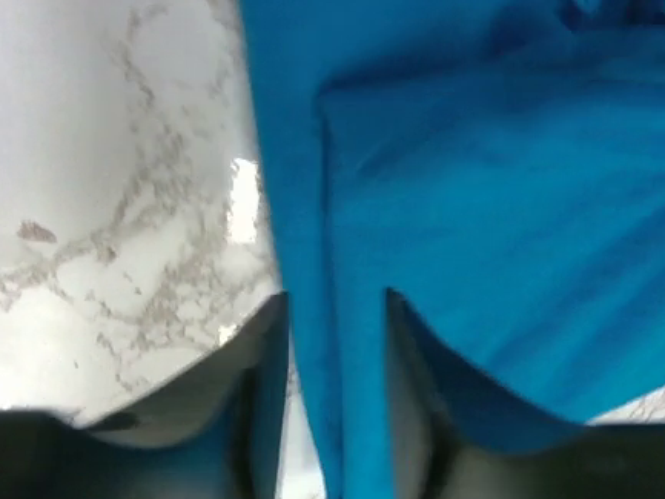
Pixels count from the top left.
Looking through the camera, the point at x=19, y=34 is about 5.0 in away.
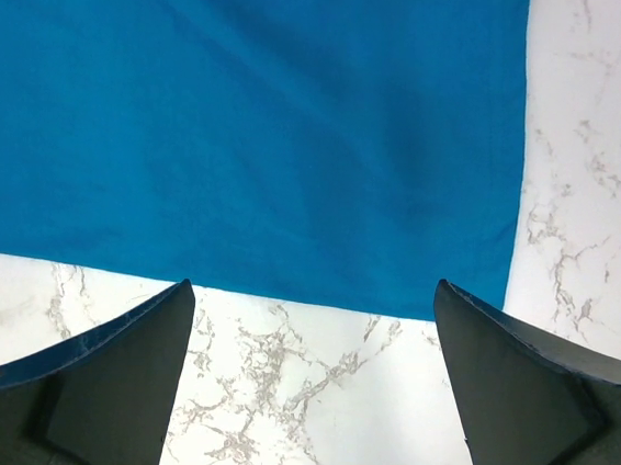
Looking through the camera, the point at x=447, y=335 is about 5.3 in away.
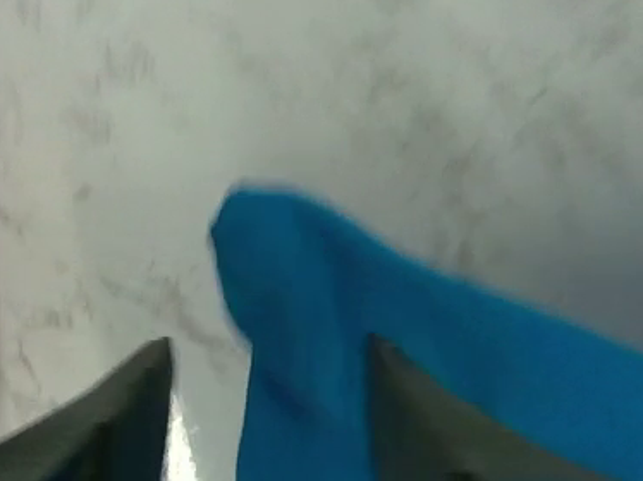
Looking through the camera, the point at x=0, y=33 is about 16.4 in away.
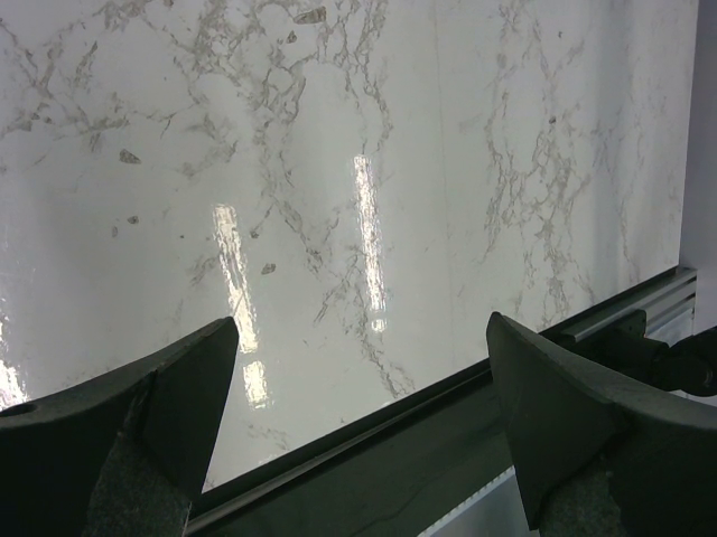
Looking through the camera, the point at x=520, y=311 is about 18.3 in away.
